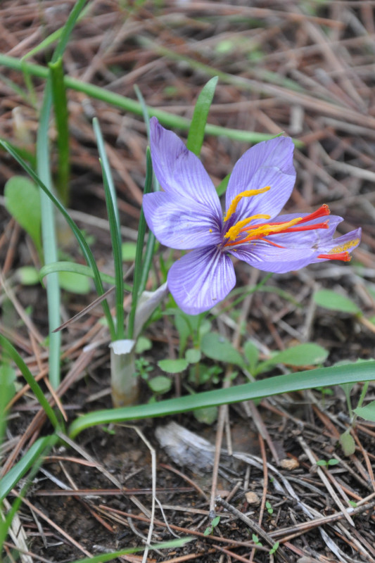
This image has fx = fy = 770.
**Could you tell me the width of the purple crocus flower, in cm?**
6.6 centimetres.

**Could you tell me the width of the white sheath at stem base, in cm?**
0.8 centimetres.

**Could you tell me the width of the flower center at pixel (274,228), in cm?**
1.7 centimetres.

